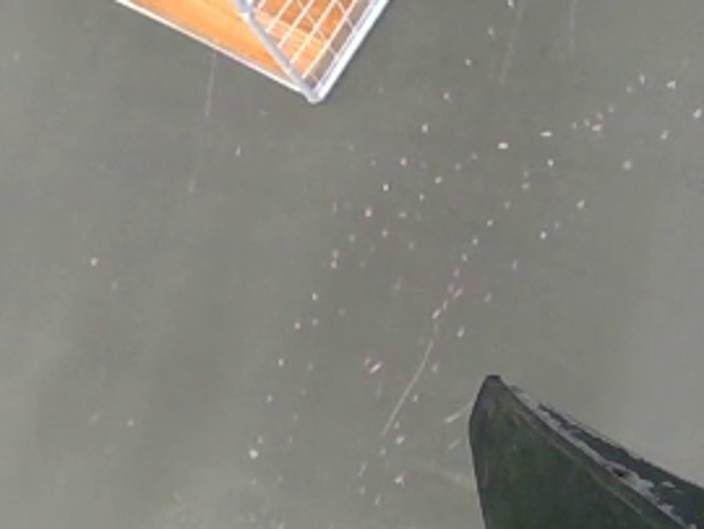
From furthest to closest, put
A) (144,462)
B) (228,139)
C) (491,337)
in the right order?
(228,139)
(144,462)
(491,337)

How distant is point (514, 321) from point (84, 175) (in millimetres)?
198

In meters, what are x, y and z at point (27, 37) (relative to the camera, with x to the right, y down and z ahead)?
(-0.155, -0.109, 0.474)

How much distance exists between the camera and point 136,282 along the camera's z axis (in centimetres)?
42.3

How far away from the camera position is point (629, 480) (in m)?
0.111

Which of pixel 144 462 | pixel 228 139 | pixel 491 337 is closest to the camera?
pixel 491 337

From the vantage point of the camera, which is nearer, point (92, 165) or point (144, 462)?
point (144, 462)

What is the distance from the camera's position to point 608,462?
0.381 feet

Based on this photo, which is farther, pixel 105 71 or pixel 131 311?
pixel 105 71

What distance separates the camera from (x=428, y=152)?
401 mm

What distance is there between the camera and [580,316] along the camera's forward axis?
14.57 inches

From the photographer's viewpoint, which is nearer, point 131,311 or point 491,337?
point 491,337

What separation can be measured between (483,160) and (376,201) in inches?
1.68

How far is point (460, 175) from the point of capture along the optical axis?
1.299 feet

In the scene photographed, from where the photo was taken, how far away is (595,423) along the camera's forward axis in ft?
1.180

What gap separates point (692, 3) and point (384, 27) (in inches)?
4.46

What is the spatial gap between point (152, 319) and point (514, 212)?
0.150m

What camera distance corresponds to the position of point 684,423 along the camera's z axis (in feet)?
1.155

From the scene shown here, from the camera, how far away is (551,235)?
0.380 metres

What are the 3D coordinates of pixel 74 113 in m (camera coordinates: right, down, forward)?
(-0.127, -0.069, 0.455)

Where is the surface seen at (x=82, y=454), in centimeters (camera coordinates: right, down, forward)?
(-11.1, 7.9, 41.0)

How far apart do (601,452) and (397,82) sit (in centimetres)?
30.7

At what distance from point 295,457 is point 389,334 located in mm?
58
